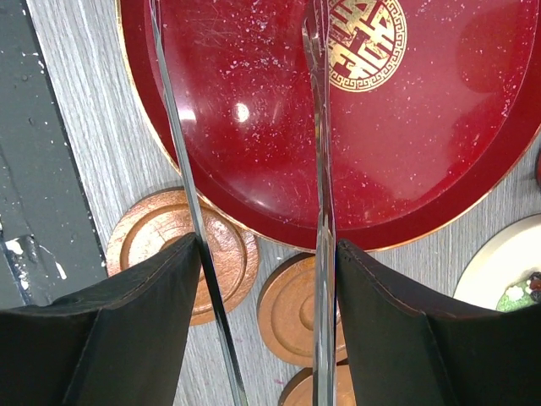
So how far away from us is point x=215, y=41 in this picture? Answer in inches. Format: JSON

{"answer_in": 8.3}

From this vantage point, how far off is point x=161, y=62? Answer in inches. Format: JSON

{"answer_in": 8.2}

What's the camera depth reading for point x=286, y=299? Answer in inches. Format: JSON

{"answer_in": 10.5}

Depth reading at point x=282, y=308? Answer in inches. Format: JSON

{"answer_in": 10.6}

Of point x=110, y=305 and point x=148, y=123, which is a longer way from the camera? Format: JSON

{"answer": "point x=148, y=123"}

